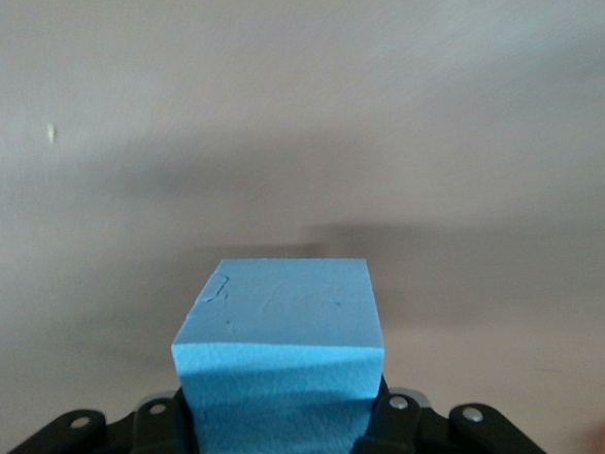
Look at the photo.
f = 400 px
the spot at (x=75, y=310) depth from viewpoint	24.7 cm.
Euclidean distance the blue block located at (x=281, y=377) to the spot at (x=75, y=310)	18.6 cm.
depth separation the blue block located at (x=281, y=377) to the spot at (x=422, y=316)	10.9 cm.
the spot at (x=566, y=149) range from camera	19.2 cm.
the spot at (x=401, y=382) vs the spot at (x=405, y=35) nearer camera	The spot at (x=405, y=35).
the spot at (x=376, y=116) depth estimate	19.6 cm.
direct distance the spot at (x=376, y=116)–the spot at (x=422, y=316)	11.5 cm.
